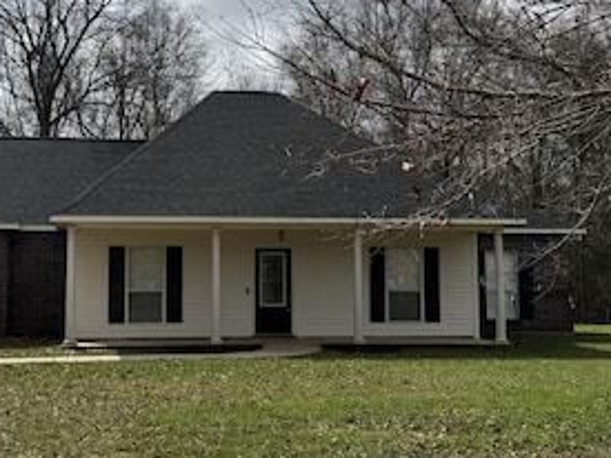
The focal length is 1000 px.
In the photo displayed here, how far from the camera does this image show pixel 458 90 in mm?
4534

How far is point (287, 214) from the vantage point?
18913mm

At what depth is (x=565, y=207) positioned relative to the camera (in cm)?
523

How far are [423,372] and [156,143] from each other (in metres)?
8.54

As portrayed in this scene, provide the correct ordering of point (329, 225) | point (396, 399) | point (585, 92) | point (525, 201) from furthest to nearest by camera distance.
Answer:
point (329, 225)
point (396, 399)
point (525, 201)
point (585, 92)

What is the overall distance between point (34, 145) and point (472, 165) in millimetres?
21166

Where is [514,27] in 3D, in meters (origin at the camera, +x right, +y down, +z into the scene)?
(0.96, -0.93, 4.70)

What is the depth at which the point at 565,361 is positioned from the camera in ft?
57.7

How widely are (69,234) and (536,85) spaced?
1499 centimetres

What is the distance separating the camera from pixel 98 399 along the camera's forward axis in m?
12.1

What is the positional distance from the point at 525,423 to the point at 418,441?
5.23ft

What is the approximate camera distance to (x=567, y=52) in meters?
4.79

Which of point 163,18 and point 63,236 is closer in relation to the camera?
point 63,236

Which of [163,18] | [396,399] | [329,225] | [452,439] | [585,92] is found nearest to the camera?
[585,92]

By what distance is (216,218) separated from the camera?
1844cm

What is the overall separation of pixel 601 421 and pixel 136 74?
95.5 ft

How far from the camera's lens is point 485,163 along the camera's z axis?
4630mm

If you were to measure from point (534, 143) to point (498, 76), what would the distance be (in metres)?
0.36

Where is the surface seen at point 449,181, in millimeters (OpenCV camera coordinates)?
(680, -228, 4816)

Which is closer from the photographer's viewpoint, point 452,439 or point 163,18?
point 452,439

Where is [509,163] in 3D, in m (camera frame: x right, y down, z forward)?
(0.90, -0.29, 4.53)

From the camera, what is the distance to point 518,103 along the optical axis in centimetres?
457
